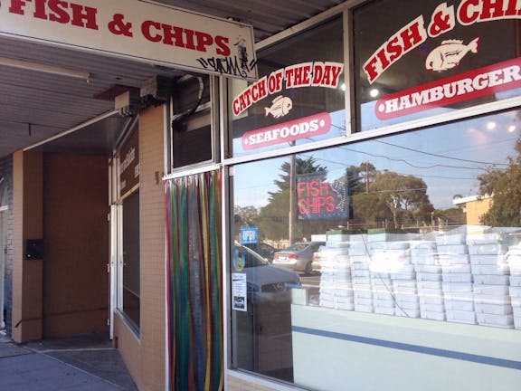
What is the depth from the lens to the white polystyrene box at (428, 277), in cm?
350.8
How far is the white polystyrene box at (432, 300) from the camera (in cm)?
346.9
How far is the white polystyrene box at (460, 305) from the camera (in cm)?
333.4
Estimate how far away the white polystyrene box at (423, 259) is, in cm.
352.4
